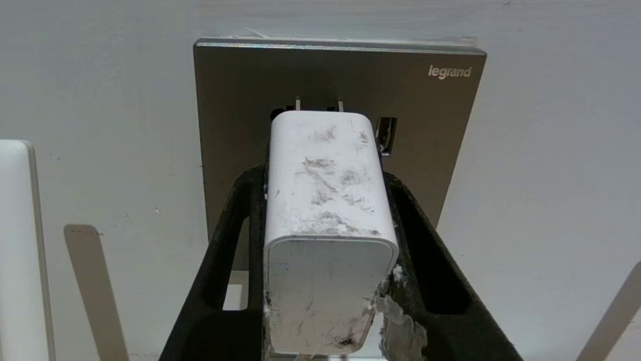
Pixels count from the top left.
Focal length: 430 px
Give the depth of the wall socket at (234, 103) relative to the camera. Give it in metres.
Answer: about 0.125m
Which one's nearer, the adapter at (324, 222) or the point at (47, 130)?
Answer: the adapter at (324, 222)
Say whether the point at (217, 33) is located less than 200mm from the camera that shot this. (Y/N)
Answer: Y
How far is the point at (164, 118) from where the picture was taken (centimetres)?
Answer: about 13.6cm
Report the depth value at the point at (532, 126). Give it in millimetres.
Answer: about 149mm
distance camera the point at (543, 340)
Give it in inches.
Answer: about 8.4in
